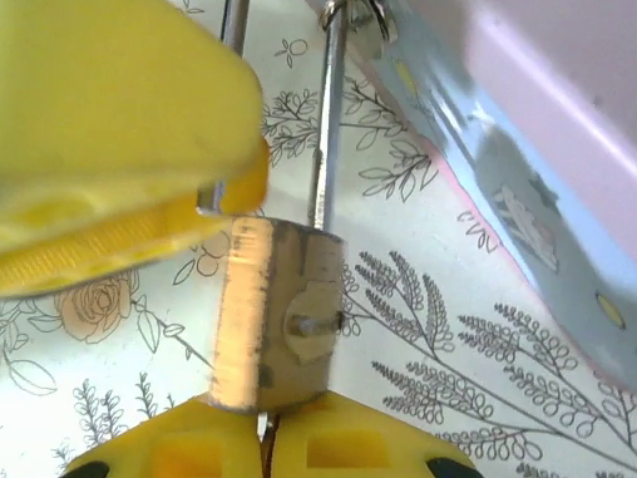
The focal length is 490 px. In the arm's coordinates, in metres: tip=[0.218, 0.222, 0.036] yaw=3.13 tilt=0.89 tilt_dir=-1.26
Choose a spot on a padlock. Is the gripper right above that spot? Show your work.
Padlock: pixel (276, 320)
Where the gripper would land: (305, 407)
Error right in the picture ≈ 0.014 m (measured parallel to the ground, though from here the point appears left of the landing spot)
Error up in the picture ≈ 0.010 m
Picture right, in the arm's axes = (cos(yaw), sin(yaw)) = (cos(3.13), sin(3.13)) = (-1.000, 0.012)
Picture up, in the arm's axes = (-sin(yaw), cos(yaw)) = (-0.012, -1.000)
Move = error right × picture right + error up × picture up = 0.014 × (-1.000, 0.012) + 0.010 × (-0.012, -1.000) = (-0.014, -0.010) m
New position = tip + move = (0.218, 0.222) + (-0.014, -0.010) = (0.204, 0.212) m
Length of the move = √((-0.014)² + (-0.010)²) = 0.017 m
Lined up (within 0.02 m)? 0.017 < 0.02, so yes
